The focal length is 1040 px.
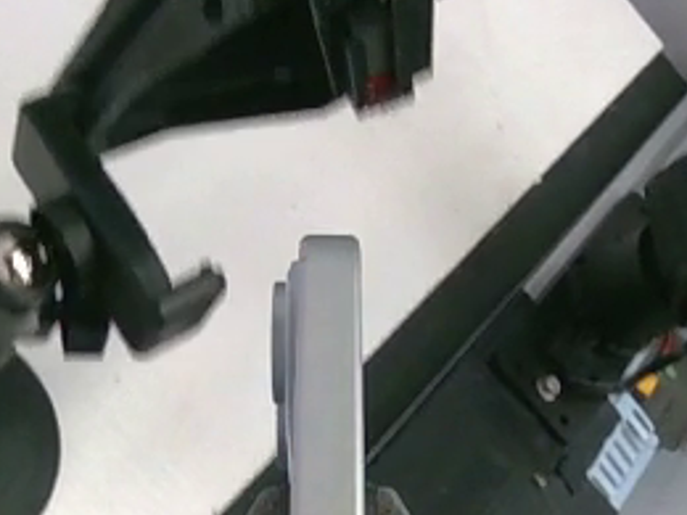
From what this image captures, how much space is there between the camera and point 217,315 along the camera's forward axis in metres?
0.503

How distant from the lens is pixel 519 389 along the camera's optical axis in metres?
0.576

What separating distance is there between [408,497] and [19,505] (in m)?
0.194

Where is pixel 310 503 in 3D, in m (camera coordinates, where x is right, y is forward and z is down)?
(-0.003, 0.103, 0.025)

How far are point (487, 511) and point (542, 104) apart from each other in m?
0.292

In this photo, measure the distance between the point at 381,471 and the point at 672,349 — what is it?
0.229m

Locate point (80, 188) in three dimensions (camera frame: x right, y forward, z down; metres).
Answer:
(-0.069, 0.277, -0.017)

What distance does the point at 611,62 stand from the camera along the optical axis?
76.2cm

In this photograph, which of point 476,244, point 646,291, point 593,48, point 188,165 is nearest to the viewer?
point 188,165

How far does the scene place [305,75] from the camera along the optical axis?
0.294 metres

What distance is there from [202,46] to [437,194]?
36.8 cm

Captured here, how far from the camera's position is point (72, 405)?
17.56 inches

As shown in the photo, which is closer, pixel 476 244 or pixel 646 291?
pixel 646 291

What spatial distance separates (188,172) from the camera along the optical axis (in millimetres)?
530

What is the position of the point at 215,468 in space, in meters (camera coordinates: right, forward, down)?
(-0.059, 0.468, 0.097)

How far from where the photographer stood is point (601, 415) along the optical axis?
0.603m

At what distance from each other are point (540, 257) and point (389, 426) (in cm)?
17.2

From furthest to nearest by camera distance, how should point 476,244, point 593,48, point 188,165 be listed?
point 593,48
point 476,244
point 188,165

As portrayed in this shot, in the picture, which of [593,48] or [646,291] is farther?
[593,48]

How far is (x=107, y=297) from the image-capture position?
28.5cm

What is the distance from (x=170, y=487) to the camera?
0.453 m

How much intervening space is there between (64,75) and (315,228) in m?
0.276
